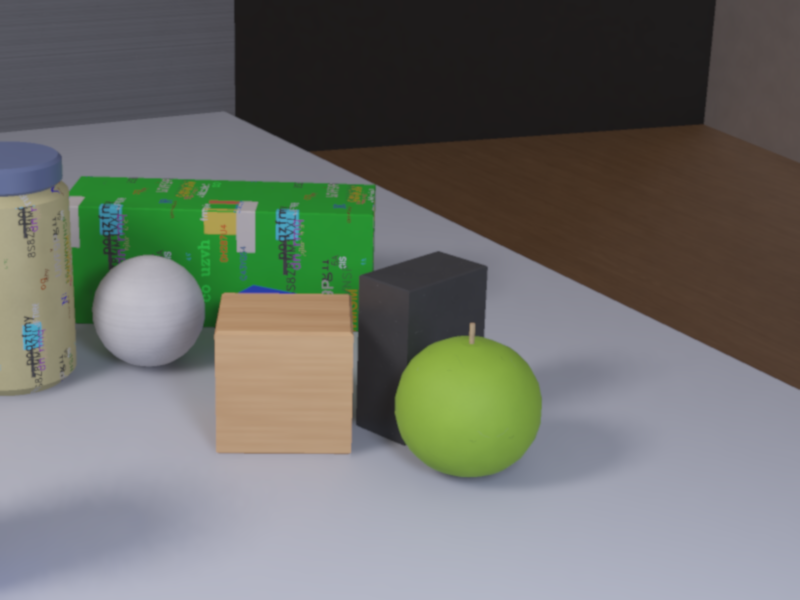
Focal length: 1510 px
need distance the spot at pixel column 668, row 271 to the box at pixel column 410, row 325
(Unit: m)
2.46 meters
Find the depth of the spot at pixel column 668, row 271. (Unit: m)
3.16 meters
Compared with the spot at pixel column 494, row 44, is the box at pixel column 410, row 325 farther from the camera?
No
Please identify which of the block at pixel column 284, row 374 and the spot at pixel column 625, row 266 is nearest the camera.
The block at pixel column 284, row 374
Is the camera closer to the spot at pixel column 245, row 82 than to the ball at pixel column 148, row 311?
No
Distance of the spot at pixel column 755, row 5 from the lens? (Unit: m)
4.19 meters
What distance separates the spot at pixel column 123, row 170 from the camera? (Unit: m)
1.29 meters
